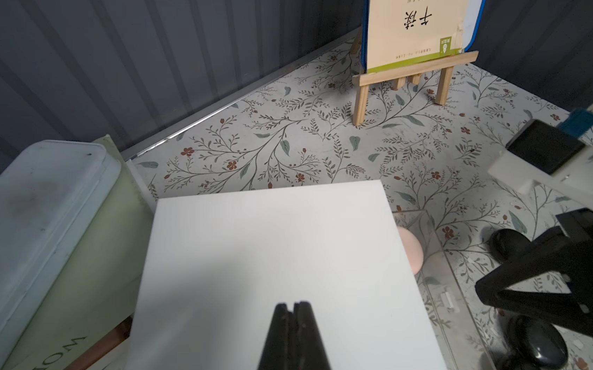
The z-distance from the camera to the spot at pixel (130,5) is 278 millimetres.
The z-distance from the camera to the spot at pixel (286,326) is 80 millimetres.
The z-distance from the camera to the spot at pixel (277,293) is 138 millimetres.
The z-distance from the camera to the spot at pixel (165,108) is 392 millimetres.
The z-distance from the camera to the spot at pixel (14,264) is 157 millimetres.
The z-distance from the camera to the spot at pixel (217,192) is 332 millimetres.
